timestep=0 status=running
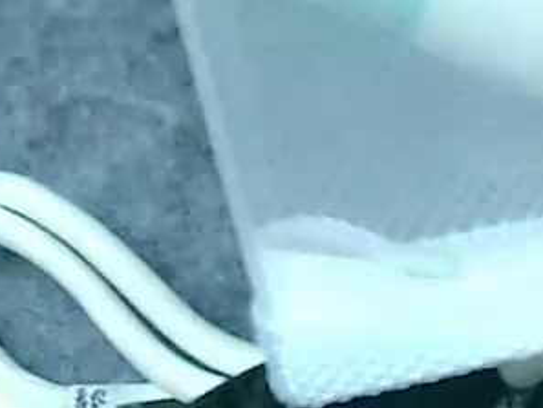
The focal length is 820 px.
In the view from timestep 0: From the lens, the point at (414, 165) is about 126 millimetres away.
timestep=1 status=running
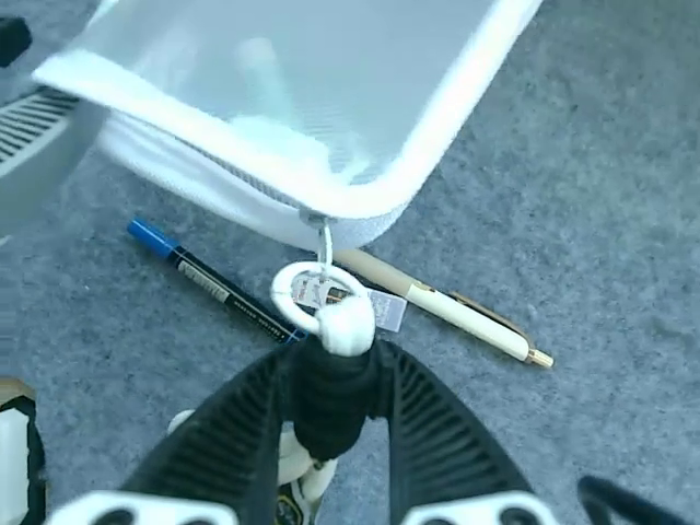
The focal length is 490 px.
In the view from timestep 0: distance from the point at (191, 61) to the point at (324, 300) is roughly 51 millimetres
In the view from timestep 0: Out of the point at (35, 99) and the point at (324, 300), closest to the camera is the point at (324, 300).
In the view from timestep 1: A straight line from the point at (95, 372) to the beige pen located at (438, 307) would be 170 millimetres long.
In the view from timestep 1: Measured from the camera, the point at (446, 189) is 244 millimetres away.
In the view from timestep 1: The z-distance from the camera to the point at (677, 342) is 240 millimetres.
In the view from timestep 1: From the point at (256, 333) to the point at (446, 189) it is 118 millimetres.
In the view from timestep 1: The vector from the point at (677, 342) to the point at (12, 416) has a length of 322 millimetres.
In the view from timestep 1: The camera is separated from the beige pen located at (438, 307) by 233 millimetres.
